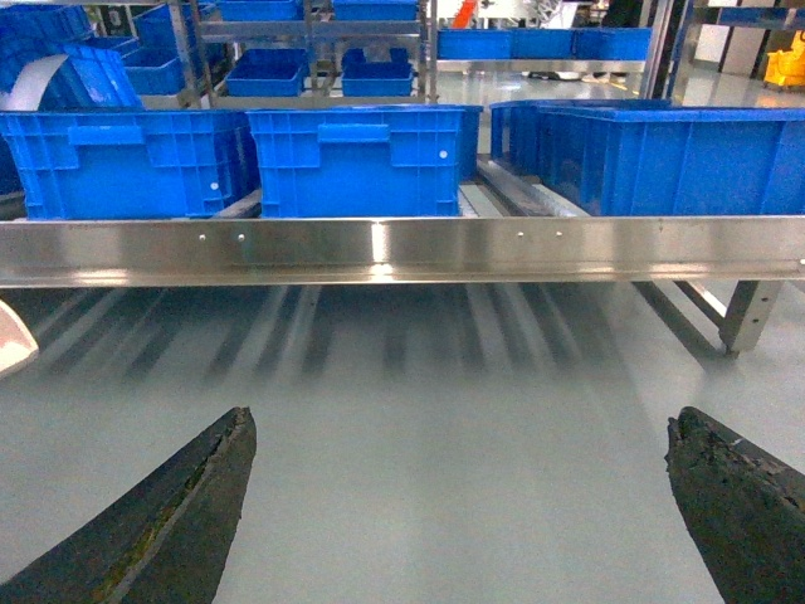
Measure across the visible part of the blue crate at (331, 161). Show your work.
Real span ≈ 29.8 cm
Endpoints: (259, 163), (457, 160)
Span in the image = sqrt((457 - 259)^2 + (163 - 160)^2) = 198 px
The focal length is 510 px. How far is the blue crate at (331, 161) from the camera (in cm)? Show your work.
Depth = focal length * real span / span in the image = 510 * 29.8 / 198 = 76.8 cm
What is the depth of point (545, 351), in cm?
108.1
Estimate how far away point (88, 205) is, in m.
0.80
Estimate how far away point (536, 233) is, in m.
0.75
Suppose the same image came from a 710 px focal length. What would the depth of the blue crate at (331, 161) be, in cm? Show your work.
Depth = focal length * real span / span in the image = 710 * 29.8 / 198 = 106.9 cm
